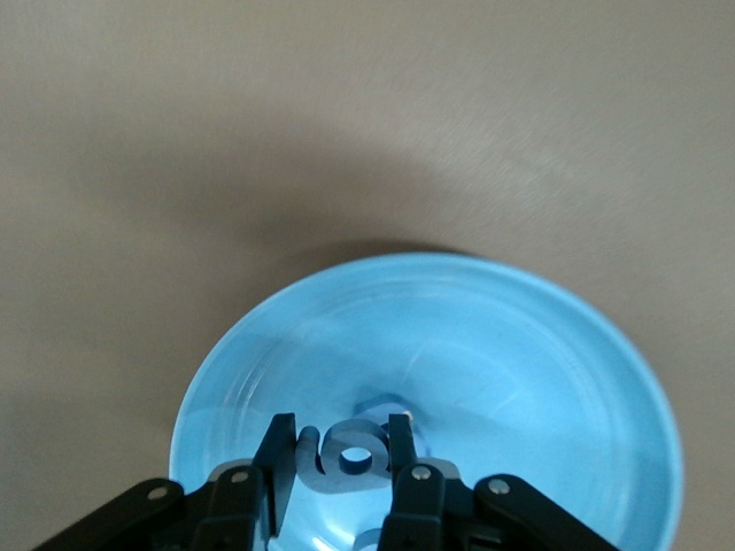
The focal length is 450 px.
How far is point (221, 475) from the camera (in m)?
0.117
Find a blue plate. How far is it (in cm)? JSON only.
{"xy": [521, 383], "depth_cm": 18.3}
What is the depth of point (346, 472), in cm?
14.2
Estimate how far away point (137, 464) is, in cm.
20.4
